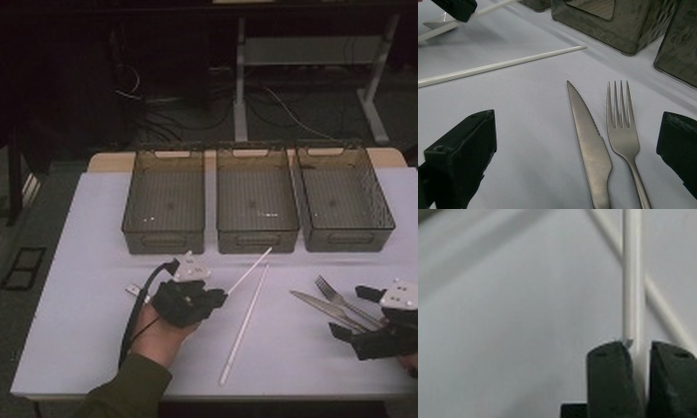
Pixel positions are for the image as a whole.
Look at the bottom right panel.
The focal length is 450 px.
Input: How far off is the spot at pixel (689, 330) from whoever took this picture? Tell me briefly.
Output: The camera sees the spot at pixel (689, 330) at a depth of 175 millimetres.
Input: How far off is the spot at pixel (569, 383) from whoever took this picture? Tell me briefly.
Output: The camera sees the spot at pixel (569, 383) at a depth of 160 millimetres.
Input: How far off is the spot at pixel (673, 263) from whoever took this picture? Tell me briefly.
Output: The camera sees the spot at pixel (673, 263) at a depth of 194 millimetres.
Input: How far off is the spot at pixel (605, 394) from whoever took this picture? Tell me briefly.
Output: The camera sees the spot at pixel (605, 394) at a depth of 83 millimetres.
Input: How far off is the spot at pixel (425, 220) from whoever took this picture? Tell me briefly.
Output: The camera sees the spot at pixel (425, 220) at a depth of 197 millimetres.
